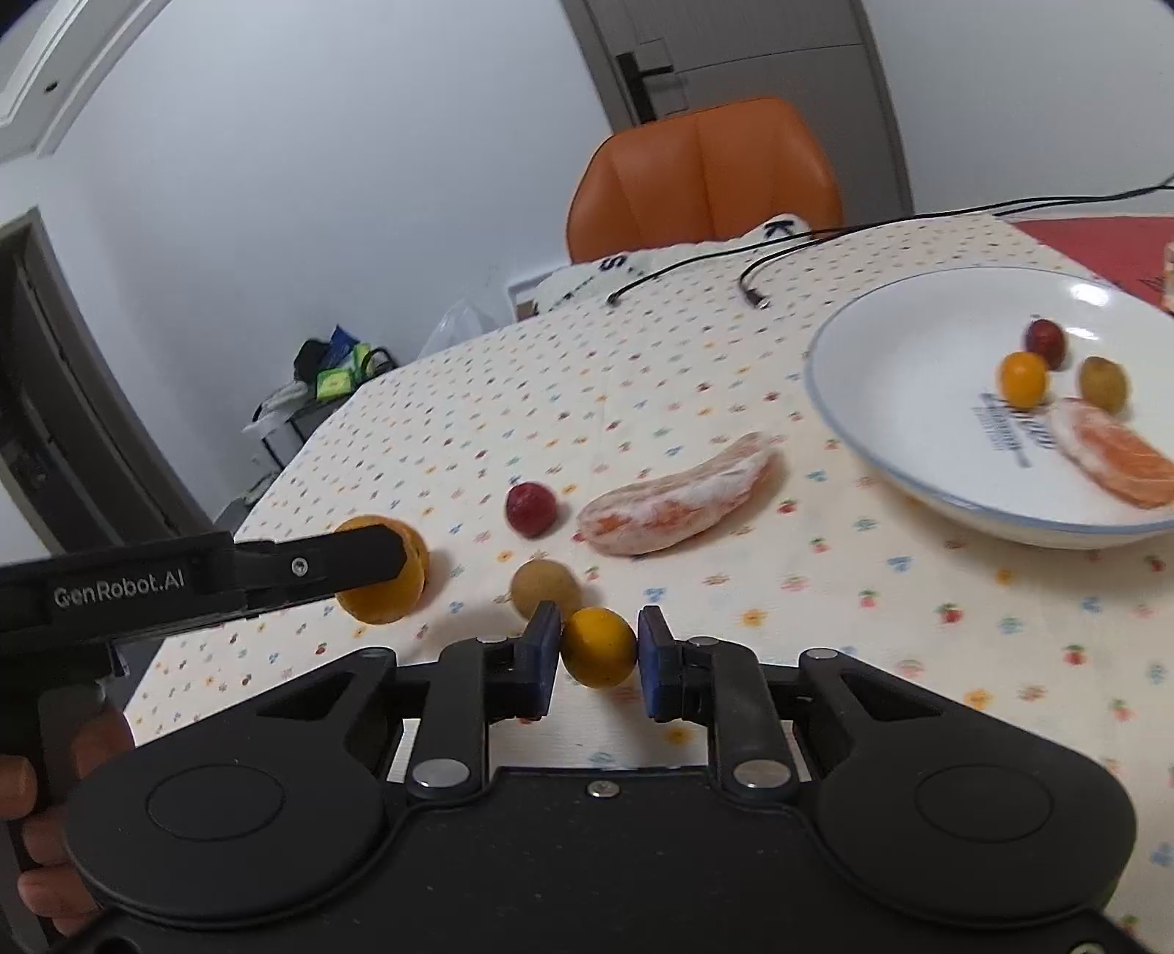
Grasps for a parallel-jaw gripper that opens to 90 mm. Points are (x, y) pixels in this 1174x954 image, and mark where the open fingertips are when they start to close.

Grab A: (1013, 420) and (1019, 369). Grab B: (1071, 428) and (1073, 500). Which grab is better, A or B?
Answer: A

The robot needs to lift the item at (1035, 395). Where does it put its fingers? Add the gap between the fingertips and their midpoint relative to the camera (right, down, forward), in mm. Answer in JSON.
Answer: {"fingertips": [[982, 404], [1059, 381]], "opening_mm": 48, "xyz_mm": [187, -41, 190]}

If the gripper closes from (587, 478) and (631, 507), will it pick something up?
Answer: No

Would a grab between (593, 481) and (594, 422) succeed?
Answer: No

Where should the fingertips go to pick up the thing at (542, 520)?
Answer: [[534, 560], [549, 480]]

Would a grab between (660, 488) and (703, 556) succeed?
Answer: Yes

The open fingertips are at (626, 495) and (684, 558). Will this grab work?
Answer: Yes

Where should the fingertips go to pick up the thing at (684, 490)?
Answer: [[652, 479], [737, 556]]

